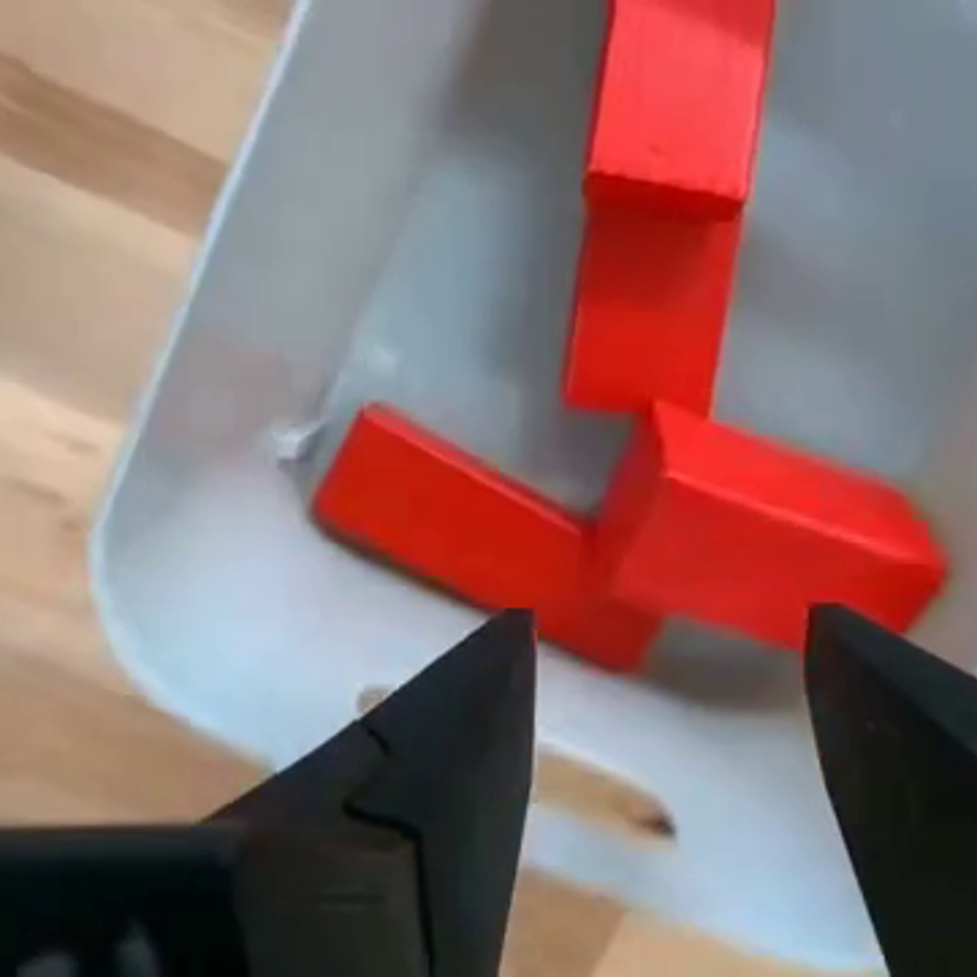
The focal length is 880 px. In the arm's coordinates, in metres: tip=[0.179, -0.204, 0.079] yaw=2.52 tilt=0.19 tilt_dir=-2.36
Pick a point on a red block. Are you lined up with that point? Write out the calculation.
Red block: at (753, 533)
Going straight down, the gripper lands at: (643, 539)
Offset right in the picture ≈ 0.020 m
Offset up in the picture ≈ 0.002 m
Picture right, in the arm's axes = (cos(yaw), sin(yaw)) = (cos(2.52), sin(2.52)) = (-0.813, 0.582)
Picture up, in the arm's axes = (-sin(yaw), cos(yaw)) = (-0.582, -0.813)
Move = offset right × picture right + offset up × picture up = 0.020 × (-0.813, 0.582) + 0.002 × (-0.582, -0.813) = (-0.017, 0.010) m
New position = tip + move = (0.179, -0.204) + (-0.017, 0.010) = (0.162, -0.194) m
Length of the move = √((-0.017)² + 0.010²) = 0.01972 m
Lined up (within 0.02 m)? 0.01972 < 0.02, so yes
